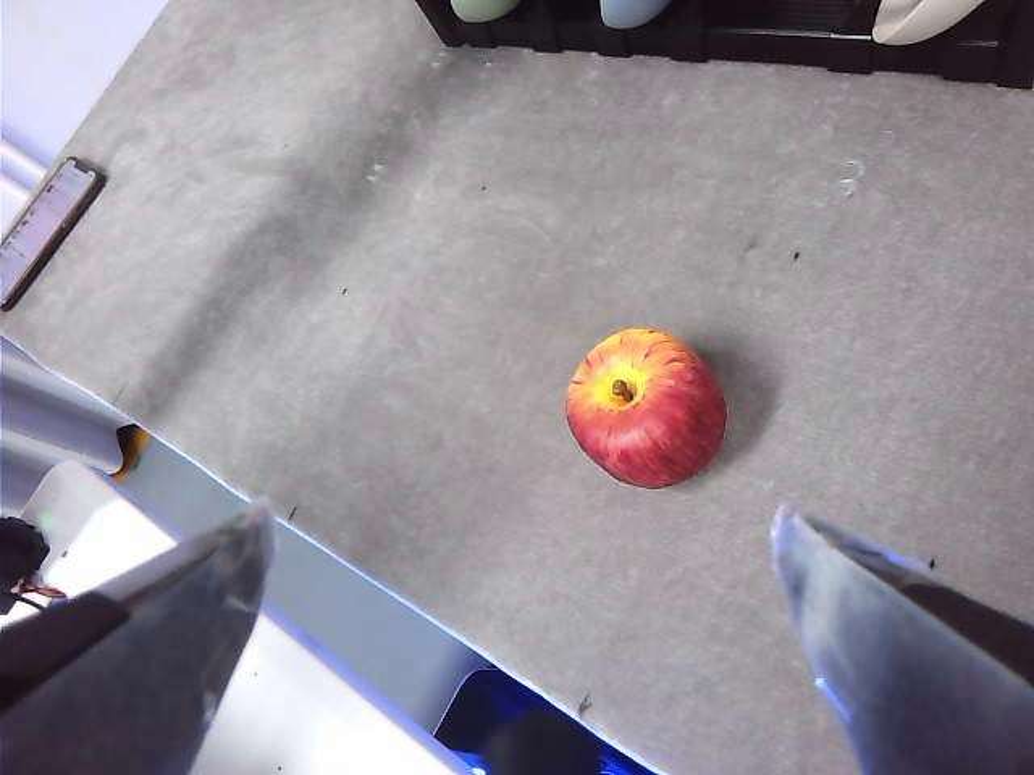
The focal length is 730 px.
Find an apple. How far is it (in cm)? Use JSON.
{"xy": [647, 409], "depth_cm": 31.7}
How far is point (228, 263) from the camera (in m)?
0.587
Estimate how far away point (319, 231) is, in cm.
55.6
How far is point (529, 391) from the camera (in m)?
0.422
